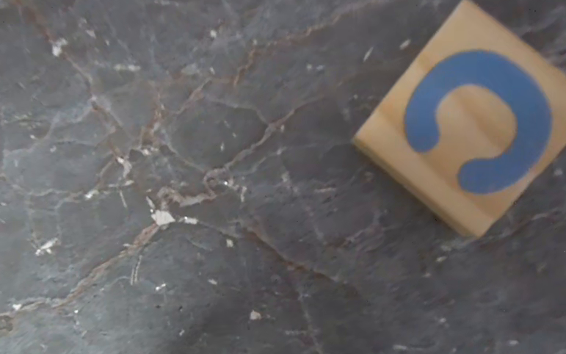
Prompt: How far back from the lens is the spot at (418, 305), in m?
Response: 0.116 m.

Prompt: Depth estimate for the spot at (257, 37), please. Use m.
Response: 0.121 m.

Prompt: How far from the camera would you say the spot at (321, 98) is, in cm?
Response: 11.9 cm.

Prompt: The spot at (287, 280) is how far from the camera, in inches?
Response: 4.6 in.

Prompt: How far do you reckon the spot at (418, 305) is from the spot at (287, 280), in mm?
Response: 30 mm.

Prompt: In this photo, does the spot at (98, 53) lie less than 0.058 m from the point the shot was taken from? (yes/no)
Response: No.

